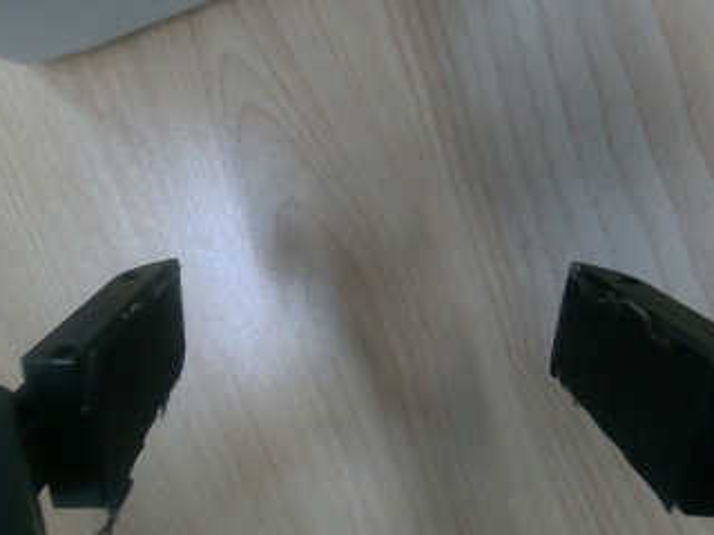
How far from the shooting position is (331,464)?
15.4cm

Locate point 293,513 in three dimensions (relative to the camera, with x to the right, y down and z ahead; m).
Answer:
(-0.021, 0.080, 0.156)

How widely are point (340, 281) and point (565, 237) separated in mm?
66

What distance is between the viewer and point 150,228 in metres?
0.142

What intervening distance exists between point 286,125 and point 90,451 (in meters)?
0.101

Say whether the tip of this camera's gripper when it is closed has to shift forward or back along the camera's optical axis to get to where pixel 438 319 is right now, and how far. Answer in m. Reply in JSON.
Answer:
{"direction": "forward", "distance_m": 0.034}

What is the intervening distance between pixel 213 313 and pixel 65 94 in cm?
7.8

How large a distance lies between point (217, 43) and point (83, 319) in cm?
9.7

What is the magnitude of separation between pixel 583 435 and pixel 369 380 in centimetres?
6.7

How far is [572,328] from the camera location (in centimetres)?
9.7

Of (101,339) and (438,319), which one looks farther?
(438,319)

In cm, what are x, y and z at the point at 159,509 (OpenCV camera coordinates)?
(-6.6, 8.1, 15.6)

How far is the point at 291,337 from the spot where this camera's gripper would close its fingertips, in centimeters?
4.3

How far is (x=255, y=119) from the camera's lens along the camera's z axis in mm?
138

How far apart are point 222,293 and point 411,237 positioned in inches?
2.33

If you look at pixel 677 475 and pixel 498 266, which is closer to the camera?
pixel 677 475

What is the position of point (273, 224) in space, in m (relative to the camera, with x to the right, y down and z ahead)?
(-0.025, -0.013, 0.142)

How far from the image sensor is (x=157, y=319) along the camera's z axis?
0.272 feet

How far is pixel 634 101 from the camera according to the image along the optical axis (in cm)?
13.7

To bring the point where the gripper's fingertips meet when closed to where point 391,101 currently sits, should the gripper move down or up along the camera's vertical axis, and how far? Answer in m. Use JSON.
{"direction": "up", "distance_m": 0.053}

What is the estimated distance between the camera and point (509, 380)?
0.149 metres

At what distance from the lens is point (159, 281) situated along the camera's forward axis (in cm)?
8.6

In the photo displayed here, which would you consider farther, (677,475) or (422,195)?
(422,195)

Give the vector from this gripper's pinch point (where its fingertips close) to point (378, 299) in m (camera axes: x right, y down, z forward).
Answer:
(0.006, 0.003, 0.033)

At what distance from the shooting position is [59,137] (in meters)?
0.138
